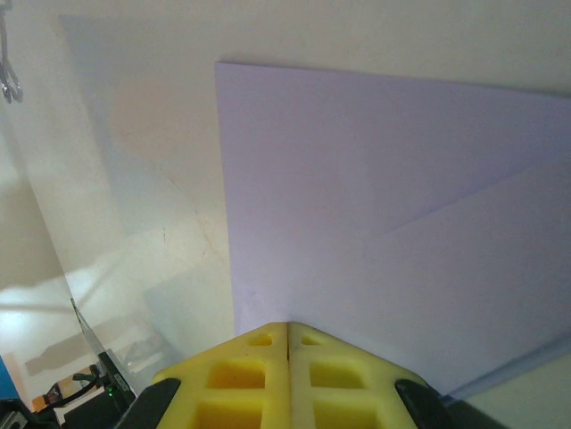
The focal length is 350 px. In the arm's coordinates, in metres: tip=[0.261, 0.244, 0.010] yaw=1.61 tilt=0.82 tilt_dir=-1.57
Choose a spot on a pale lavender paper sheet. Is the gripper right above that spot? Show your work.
Pale lavender paper sheet: at (399, 207)
Going straight down, the gripper lands at: (294, 335)
Gap right in the picture ≈ 0.025 m
Gap up in the picture ≈ 0.047 m
Picture right, in the arm's axes = (cos(yaw), sin(yaw)) = (cos(1.61), sin(1.61)) = (-0.039, 0.999)
Picture up, in the arm's axes = (-sin(yaw), cos(yaw)) = (-0.999, -0.039)
Move = gap right · picture right + gap up · picture up = 0.025 · (-0.039, 0.999) + 0.047 · (-0.999, -0.039) = (-0.048, 0.023) m
Target = tip + move = (0.261, 0.244) + (-0.048, 0.023) = (0.213, 0.267) m
Distance to move = √((-0.048)² + 0.023²) = 0.053 m
Lined up (within 0.02 m)? 0.053 ≥ 0.02, so no
